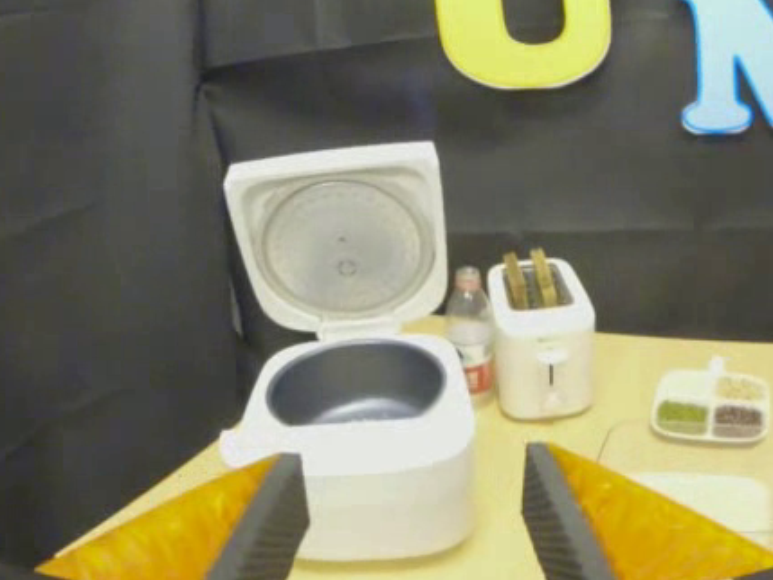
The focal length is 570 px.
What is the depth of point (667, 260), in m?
0.975
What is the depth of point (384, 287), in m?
0.746
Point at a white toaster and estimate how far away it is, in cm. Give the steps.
Position in the image: (537, 361)
Edges: (492, 340), (594, 329)
Size in pixels = √((594 - 492)² + (340 - 329)²) = 103 px
Real size ≈ 13.8 cm
Distance from the camera = focal length × real size / size in pixels = 570 × 13.8 / 103 = 76.4 cm
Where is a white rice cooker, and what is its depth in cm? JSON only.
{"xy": [359, 436], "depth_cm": 49.0}
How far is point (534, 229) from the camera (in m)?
1.058
